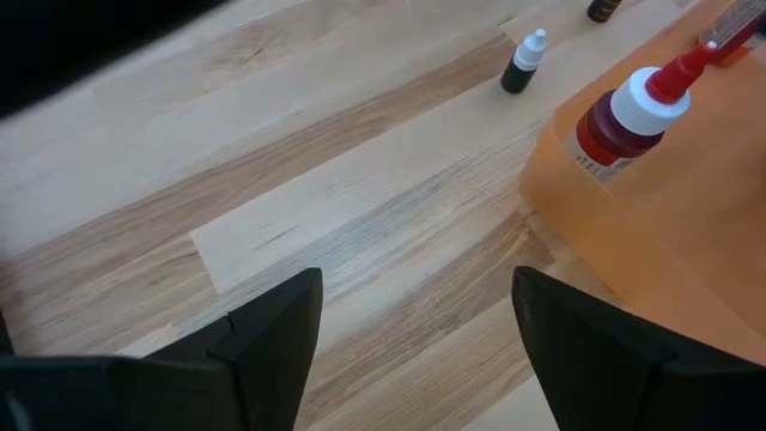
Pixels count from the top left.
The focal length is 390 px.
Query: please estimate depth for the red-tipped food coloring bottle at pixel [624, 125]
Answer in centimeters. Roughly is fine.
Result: Around 18 centimeters.
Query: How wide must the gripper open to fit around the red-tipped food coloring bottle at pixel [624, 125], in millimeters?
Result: Probably around 28 millimeters.
